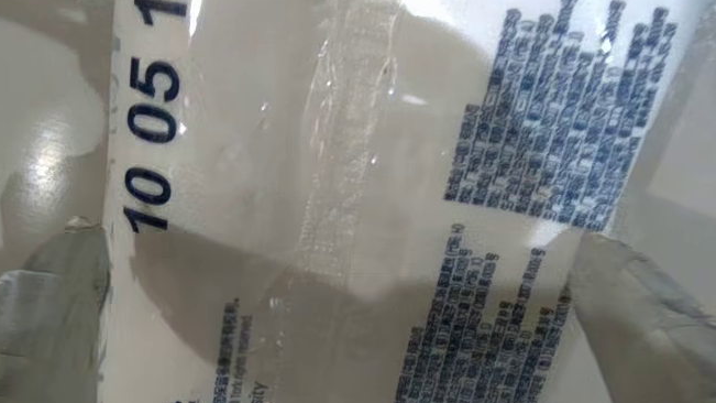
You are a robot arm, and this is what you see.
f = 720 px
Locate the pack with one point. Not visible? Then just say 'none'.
[343, 300]

